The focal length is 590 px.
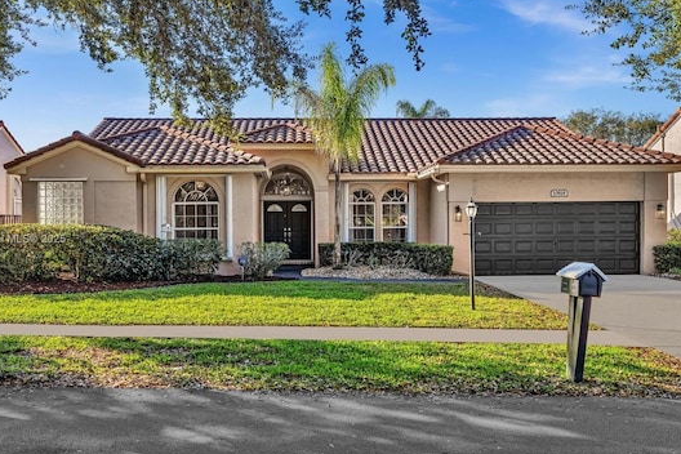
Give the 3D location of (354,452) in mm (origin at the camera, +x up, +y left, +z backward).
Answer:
(-1749, -104, -4578)

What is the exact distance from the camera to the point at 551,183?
19095mm

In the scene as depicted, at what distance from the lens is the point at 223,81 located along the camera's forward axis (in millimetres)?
9890

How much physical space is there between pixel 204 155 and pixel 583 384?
1438cm

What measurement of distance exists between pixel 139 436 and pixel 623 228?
18056 millimetres

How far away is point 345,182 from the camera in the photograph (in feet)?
69.5

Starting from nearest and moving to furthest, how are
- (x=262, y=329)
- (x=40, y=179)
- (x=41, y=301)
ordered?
(x=262, y=329) → (x=41, y=301) → (x=40, y=179)

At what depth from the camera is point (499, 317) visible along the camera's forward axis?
10679 millimetres

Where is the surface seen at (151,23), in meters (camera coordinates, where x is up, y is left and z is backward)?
(3.26, 3.04, -9.47)

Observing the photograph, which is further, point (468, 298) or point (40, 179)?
point (40, 179)

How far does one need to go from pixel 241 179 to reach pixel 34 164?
645 centimetres

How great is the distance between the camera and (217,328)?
31.1 ft

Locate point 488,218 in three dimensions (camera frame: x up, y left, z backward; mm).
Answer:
(261, -4668, -19026)

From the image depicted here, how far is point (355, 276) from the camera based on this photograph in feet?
57.9

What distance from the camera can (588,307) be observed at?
674cm

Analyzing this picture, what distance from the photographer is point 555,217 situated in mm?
19157

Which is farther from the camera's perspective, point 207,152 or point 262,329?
point 207,152

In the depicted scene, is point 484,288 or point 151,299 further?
point 484,288

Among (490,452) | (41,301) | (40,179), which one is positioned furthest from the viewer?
(40,179)

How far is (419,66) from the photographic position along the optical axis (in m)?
7.75

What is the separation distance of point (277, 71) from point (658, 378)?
22.3ft

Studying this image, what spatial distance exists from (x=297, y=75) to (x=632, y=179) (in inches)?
541

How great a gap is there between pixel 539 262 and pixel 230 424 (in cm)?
1574
